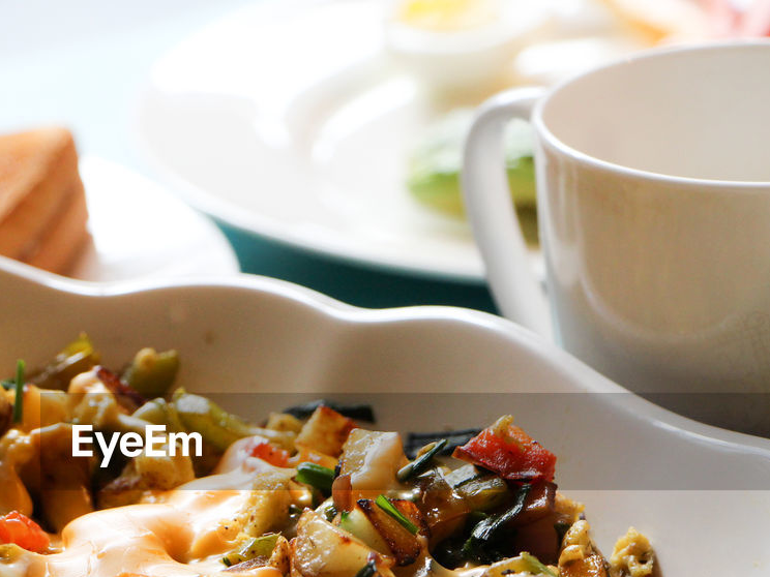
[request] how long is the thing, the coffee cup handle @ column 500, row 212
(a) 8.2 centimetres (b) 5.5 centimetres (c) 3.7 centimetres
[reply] (b) 5.5 centimetres
